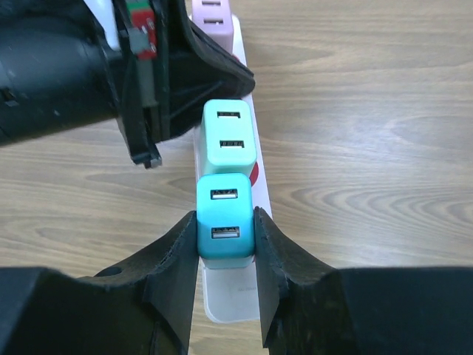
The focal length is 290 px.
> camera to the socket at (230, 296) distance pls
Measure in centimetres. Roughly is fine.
16
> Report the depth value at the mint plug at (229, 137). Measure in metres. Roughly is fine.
0.12
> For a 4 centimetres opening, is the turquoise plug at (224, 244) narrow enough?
Yes
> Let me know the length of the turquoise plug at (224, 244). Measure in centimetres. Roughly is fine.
4
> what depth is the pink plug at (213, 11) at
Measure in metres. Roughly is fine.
0.19
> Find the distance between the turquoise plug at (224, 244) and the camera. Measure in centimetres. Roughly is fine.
12
